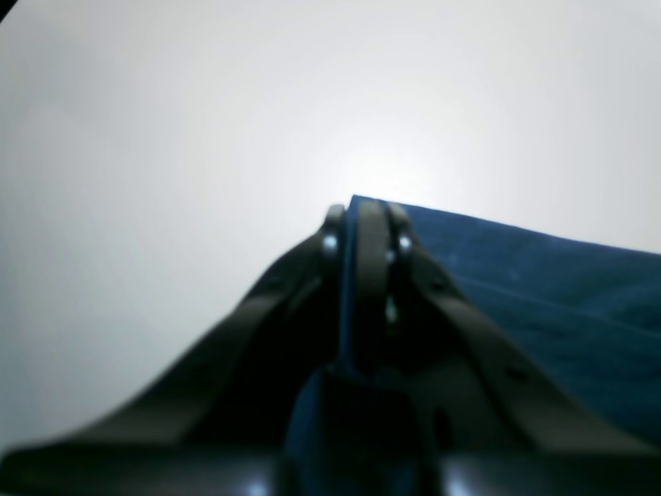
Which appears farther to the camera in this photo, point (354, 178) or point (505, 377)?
point (354, 178)

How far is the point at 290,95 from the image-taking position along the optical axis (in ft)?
0.788

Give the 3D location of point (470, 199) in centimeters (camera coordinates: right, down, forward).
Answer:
(7.5, -2.6, 19.5)

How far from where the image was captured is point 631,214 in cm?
18.3

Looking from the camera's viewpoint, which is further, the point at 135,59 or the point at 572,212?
the point at 135,59

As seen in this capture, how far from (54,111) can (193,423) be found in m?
0.297

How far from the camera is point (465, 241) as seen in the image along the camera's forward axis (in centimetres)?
18.7

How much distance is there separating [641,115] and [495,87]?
0.282 feet

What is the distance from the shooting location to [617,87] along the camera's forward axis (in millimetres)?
216

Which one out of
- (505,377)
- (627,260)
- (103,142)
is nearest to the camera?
(505,377)

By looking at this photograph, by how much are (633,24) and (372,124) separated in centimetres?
19.1

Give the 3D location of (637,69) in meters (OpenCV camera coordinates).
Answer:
(0.192, -0.112, 0.220)

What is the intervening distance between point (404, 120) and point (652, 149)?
0.141 m

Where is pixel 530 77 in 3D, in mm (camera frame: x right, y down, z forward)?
(125, -106, 225)

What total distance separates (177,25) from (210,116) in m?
0.096

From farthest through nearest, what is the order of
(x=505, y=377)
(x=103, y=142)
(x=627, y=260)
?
(x=103, y=142) → (x=627, y=260) → (x=505, y=377)

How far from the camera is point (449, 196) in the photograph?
0.197 meters

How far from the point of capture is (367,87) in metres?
0.234

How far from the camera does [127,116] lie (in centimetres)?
25.4

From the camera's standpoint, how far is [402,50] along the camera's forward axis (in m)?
0.243

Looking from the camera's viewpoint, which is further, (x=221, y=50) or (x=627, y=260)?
(x=221, y=50)

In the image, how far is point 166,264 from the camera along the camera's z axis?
206mm

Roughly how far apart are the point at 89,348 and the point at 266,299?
0.160 meters
